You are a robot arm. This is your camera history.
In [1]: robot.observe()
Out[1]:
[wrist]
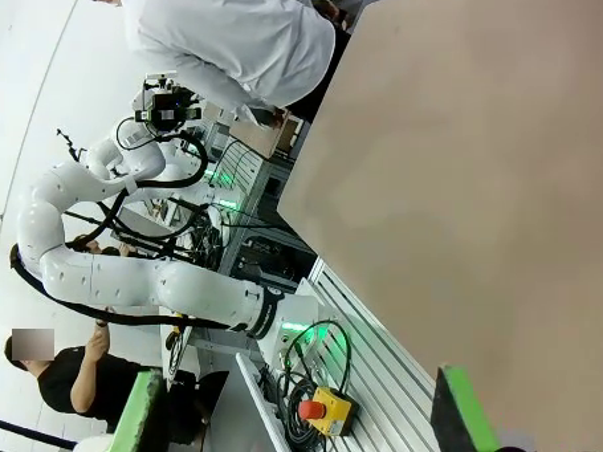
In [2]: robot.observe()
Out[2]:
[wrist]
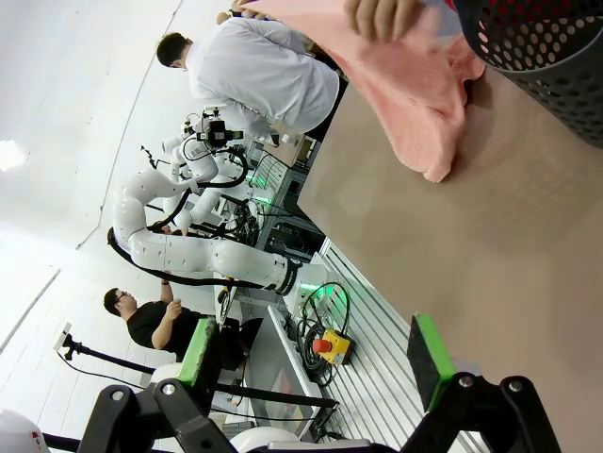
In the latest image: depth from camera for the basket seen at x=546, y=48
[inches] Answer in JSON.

{"estimate_in": 12.3}

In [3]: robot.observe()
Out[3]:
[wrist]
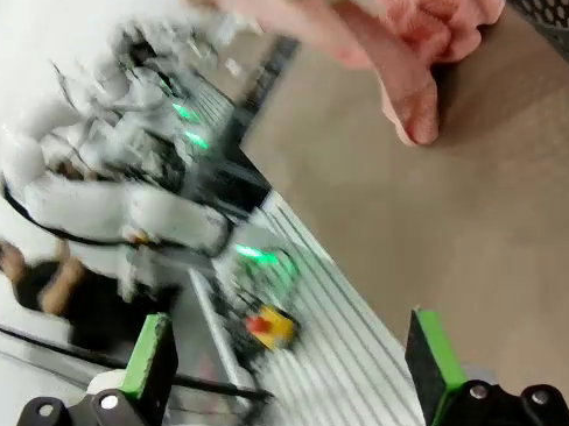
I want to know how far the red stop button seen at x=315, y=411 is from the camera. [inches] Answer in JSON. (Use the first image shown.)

{"estimate_in": 33.8}

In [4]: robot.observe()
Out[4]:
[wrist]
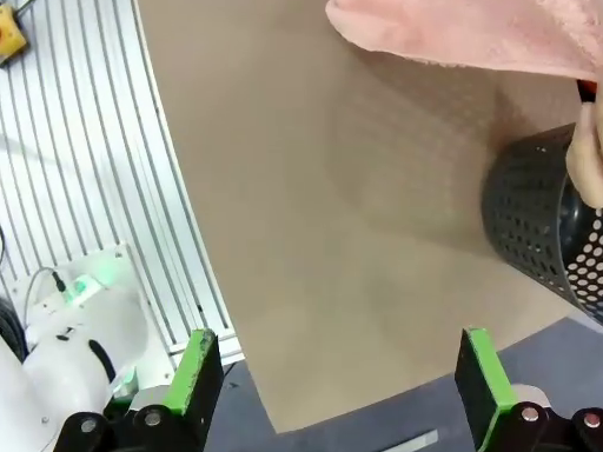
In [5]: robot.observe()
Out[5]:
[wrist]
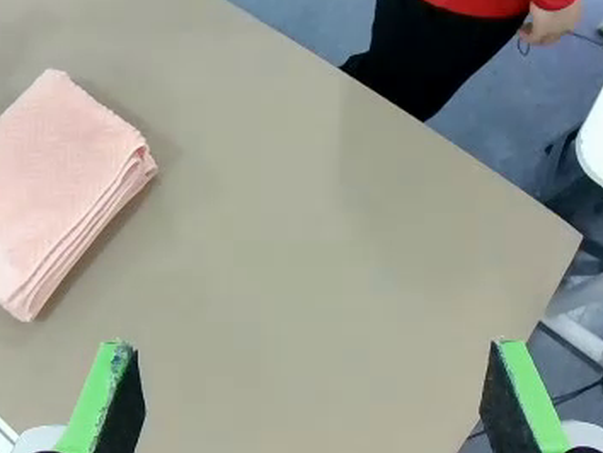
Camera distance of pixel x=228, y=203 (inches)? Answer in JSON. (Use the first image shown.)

{"estimate_in": 98.7}

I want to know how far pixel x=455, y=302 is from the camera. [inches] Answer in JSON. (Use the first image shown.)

{"estimate_in": 22.0}

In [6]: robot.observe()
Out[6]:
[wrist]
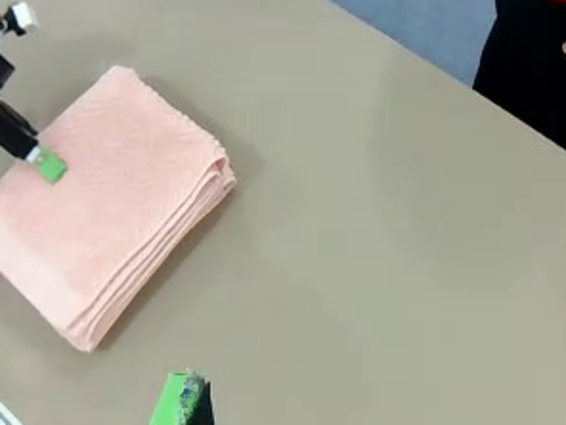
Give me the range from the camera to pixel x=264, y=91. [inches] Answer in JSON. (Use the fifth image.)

{"estimate_in": 30.1}

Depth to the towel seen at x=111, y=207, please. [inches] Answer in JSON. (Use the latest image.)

{"estimate_in": 27.4}

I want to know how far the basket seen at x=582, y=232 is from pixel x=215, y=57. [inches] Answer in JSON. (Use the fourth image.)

{"estimate_in": 22.6}

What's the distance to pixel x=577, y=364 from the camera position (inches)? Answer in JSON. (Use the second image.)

{"estimate_in": 10.4}

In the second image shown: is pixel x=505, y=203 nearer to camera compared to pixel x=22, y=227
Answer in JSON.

{"estimate": true}

